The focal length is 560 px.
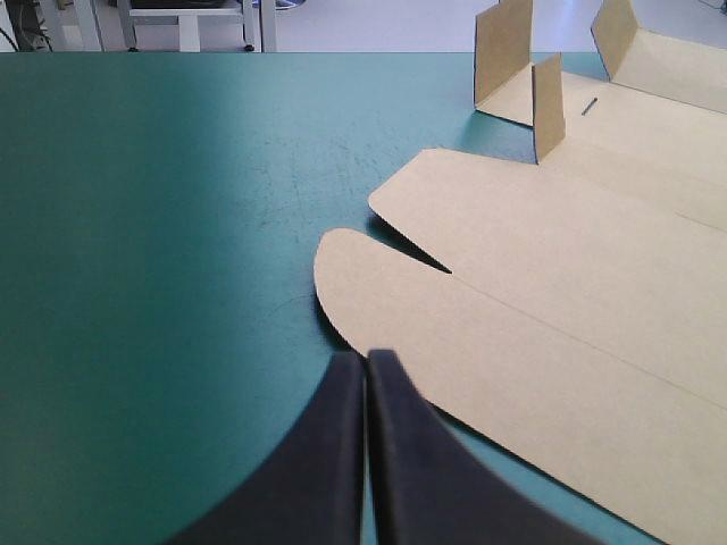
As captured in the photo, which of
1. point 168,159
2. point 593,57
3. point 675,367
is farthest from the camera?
point 593,57

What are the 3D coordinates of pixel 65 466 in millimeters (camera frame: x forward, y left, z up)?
(285, 147, -111)

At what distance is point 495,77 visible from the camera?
0.664 m

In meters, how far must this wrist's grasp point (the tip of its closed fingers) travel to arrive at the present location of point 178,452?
0.212

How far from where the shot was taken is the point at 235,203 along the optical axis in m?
0.471

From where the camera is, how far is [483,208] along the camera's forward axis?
48.3 centimetres

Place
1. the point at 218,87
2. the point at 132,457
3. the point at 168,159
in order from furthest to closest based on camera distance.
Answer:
the point at 218,87 → the point at 168,159 → the point at 132,457

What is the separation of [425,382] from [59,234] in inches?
11.53

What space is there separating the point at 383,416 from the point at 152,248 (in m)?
0.367

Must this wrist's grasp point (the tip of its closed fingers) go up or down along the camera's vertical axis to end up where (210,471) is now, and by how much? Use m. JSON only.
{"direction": "down", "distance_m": 0.084}

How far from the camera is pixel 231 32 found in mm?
2029

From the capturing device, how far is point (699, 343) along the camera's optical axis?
37.5cm

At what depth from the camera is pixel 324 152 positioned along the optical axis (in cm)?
54.5

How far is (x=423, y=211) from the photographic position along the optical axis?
476 mm

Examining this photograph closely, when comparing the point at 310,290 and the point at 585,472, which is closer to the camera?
the point at 585,472

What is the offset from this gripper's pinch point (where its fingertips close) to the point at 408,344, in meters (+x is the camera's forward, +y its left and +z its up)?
(0.239, -0.030, -0.033)

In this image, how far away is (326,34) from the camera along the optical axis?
2.349 meters

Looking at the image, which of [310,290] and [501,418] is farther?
[310,290]

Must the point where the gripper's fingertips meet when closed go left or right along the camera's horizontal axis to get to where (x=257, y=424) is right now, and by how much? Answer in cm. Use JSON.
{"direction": "left", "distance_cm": 5.7}

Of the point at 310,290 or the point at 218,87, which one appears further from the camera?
the point at 218,87

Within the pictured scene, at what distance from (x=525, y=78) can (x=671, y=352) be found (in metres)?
0.445

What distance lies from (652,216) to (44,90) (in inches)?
24.44

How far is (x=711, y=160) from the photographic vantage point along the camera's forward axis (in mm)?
575

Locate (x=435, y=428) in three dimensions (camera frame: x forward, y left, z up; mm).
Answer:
(85, -12, -28)

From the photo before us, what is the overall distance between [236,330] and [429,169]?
0.840 ft

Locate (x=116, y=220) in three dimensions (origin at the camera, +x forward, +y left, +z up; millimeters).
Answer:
(443, 190, 19)

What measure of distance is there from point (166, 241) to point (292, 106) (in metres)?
0.256
